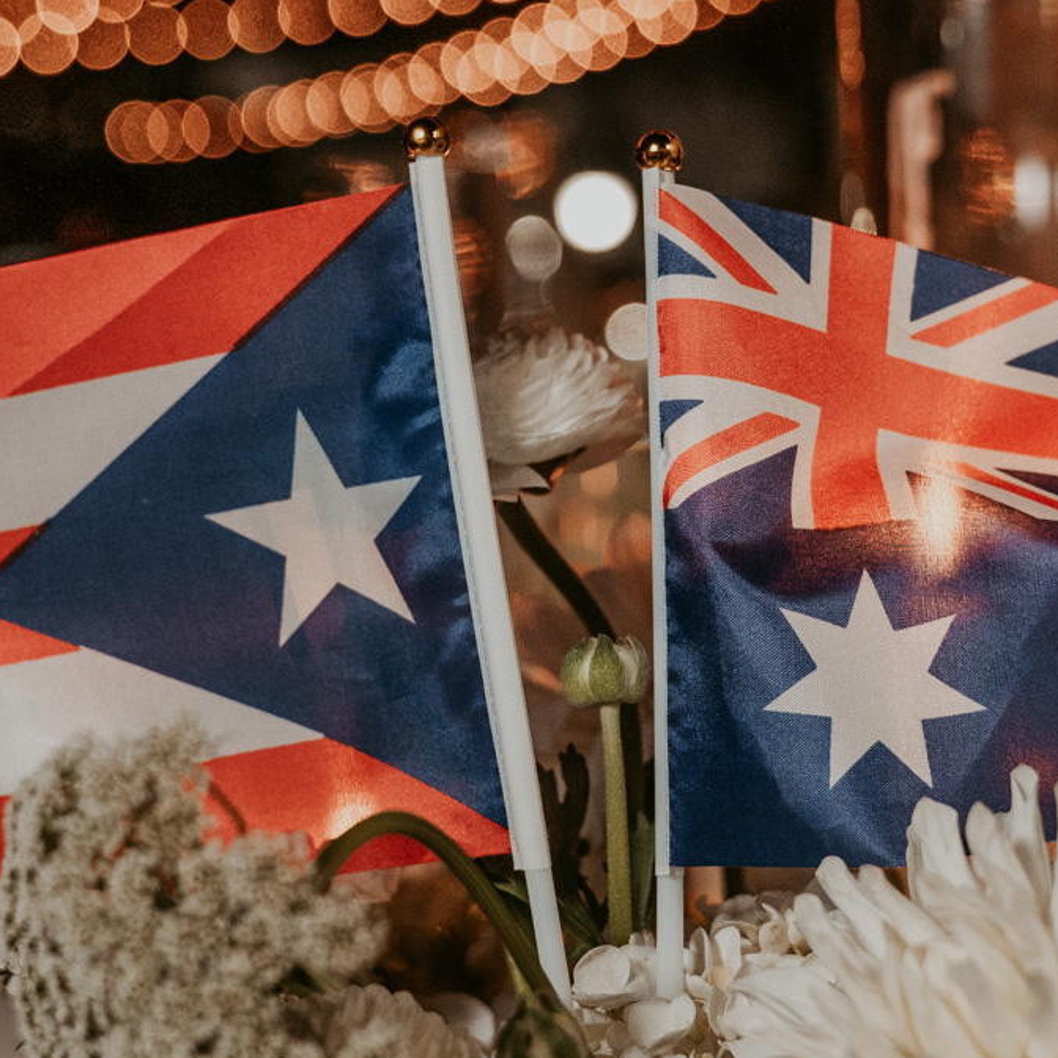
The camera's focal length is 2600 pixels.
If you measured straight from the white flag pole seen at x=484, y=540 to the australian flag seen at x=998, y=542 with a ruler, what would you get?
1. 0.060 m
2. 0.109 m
2
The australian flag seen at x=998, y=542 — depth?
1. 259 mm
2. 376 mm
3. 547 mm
3
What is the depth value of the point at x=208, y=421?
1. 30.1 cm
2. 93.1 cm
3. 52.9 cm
3
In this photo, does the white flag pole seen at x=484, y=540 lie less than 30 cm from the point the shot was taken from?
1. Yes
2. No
2
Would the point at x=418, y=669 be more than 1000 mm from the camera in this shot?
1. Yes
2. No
2
